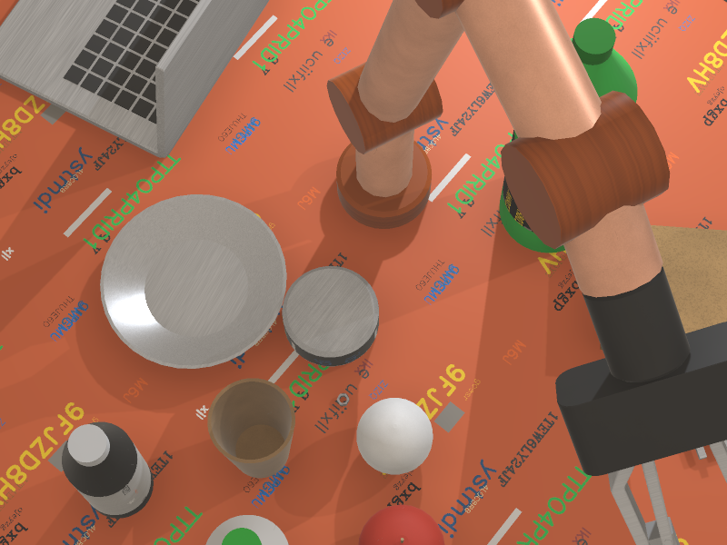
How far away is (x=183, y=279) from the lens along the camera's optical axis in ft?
4.210

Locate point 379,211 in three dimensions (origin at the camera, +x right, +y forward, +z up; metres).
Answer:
(0.014, 1.272, 0.055)

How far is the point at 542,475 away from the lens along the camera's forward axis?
4.001 feet

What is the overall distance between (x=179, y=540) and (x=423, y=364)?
26.1 cm

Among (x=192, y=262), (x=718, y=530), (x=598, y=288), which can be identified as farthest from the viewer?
(x=192, y=262)

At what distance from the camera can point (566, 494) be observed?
47.77 inches

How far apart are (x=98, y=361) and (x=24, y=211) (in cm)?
16.6

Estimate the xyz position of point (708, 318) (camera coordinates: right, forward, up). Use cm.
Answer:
(29.9, 122.7, -4.0)

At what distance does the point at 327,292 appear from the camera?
1244 millimetres

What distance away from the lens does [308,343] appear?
1227 millimetres

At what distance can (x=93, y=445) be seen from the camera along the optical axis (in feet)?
3.551

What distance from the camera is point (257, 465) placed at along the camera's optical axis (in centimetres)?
114.0

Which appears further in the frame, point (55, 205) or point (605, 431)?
point (55, 205)

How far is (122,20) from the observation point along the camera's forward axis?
1372 millimetres

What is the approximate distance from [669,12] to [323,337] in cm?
48.1

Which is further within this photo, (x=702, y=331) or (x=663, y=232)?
(x=663, y=232)

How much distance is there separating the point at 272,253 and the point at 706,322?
15.22 inches
